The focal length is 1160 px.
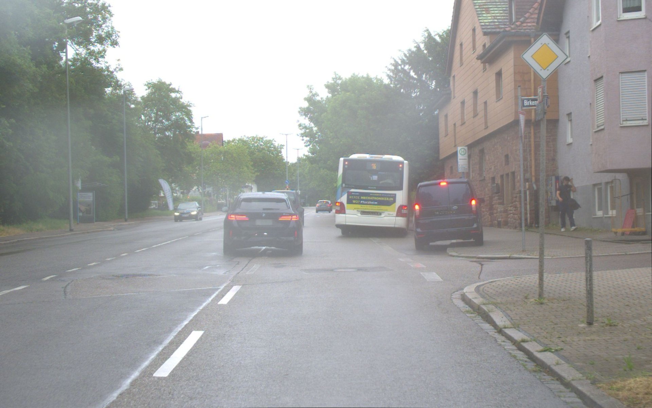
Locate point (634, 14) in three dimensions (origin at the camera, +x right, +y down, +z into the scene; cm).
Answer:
(808, -478, 3027)

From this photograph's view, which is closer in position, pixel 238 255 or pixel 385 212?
pixel 238 255

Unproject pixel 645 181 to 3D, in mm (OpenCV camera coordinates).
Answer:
(8904, -495, 32256)

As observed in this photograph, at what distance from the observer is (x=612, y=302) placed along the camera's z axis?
13856mm

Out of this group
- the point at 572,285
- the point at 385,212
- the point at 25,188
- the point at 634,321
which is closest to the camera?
the point at 634,321

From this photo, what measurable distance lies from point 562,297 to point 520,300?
52cm

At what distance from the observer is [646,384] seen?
8.52m

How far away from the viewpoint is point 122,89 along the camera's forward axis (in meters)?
78.5

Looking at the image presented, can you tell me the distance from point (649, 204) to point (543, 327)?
21.0 metres

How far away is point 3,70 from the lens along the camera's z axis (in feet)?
139

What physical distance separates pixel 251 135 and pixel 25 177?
128ft

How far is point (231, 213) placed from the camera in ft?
87.3

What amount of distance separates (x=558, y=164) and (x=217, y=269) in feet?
72.0

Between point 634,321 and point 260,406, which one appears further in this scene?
point 634,321

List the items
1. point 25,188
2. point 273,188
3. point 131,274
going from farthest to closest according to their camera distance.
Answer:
point 25,188 > point 273,188 > point 131,274

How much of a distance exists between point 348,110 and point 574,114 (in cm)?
3133

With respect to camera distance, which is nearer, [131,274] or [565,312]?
[565,312]

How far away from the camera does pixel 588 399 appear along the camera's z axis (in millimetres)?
8485

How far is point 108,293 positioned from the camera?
16633 mm

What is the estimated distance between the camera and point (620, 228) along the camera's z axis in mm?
34534

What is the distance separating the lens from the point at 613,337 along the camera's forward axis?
11.3 meters

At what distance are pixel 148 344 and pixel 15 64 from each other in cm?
3180

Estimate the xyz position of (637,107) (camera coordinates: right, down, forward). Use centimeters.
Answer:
(813, -237, 3016)
